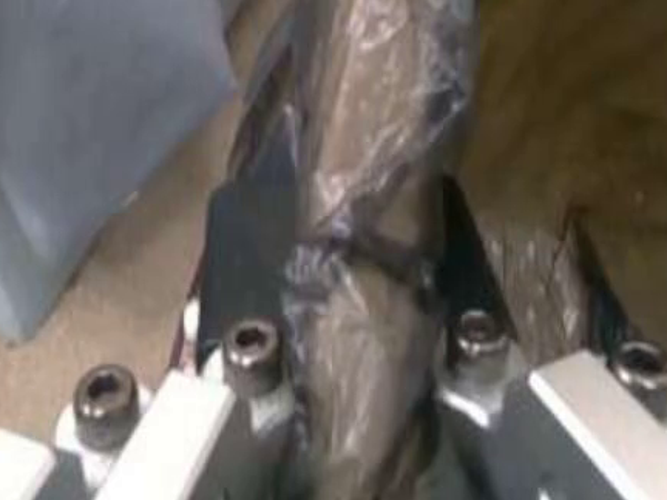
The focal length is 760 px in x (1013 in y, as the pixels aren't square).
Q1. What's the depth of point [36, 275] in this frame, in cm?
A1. ~48.4 cm

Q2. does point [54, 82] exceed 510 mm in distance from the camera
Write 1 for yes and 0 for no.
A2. 0

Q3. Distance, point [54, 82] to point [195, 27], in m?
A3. ~0.077 m

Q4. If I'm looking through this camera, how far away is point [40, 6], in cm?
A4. ~33.7 cm

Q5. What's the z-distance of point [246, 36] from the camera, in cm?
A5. ~67.2 cm

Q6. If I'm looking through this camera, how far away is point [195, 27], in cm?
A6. ~39.1 cm

